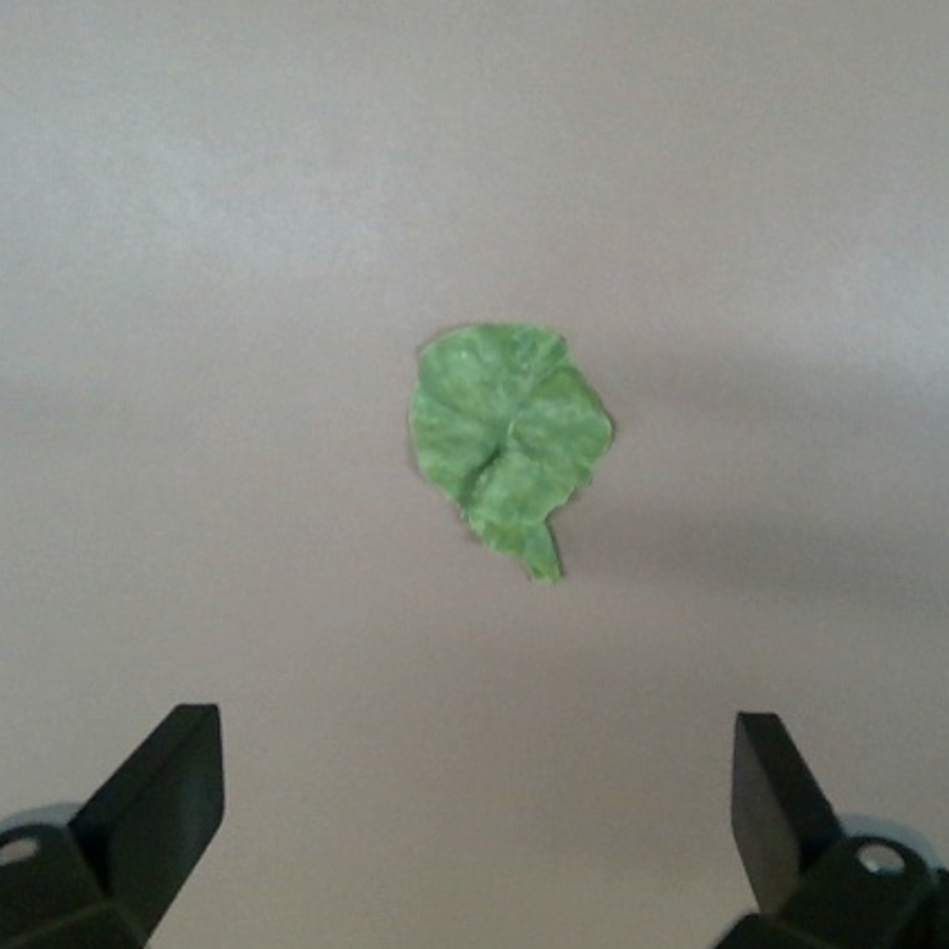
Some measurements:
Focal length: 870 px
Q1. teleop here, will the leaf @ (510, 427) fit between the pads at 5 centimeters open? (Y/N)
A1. N

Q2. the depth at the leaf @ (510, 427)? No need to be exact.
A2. Approx. 49 centimeters

